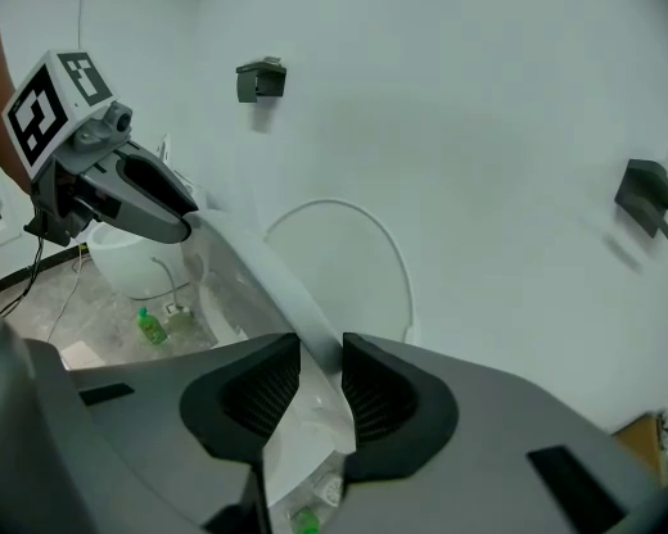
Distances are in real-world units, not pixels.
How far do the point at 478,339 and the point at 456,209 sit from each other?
0.381 metres

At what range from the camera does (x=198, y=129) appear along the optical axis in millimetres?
845

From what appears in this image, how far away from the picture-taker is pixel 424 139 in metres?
0.364

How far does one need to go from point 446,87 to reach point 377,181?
278 millimetres

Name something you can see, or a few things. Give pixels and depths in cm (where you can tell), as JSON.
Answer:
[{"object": "floor", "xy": [73, 316]}, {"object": "lid", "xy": [356, 272], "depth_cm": 26.7}, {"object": "wall", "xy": [459, 109], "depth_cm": 29.3}, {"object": "toilet seat", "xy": [265, 292]}, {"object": "black bracket", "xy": [262, 78], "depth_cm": 42.4}, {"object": "green bottle", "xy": [148, 326], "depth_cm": 63.4}]

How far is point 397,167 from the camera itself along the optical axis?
1.411 feet

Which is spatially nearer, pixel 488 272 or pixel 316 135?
pixel 488 272

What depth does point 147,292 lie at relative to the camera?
78.6cm

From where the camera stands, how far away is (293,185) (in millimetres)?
637

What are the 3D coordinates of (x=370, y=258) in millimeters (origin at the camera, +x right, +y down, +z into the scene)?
(48, -10, 251)

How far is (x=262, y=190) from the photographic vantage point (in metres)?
0.736

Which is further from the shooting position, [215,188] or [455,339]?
[215,188]

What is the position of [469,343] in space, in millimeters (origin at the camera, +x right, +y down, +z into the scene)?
(404, 236, 514)

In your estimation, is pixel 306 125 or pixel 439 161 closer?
pixel 439 161

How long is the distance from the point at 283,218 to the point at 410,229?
1.092 ft

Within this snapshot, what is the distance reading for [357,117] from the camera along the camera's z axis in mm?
417

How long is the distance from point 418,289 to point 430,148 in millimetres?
373

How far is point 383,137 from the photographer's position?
1.350 ft
